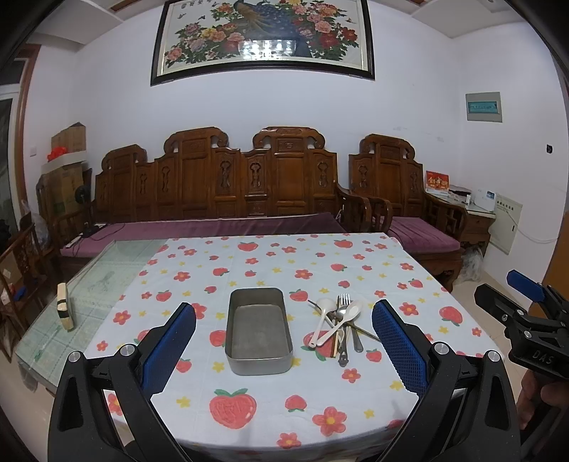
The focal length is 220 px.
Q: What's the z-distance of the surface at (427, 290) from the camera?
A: 0.563 m
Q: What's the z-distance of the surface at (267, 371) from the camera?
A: 0.343 m
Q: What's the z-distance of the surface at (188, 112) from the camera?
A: 1.338 m
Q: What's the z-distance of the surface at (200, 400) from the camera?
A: 0.286 m
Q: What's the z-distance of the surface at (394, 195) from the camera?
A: 1.580 m
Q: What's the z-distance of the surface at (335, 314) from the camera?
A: 0.491 m
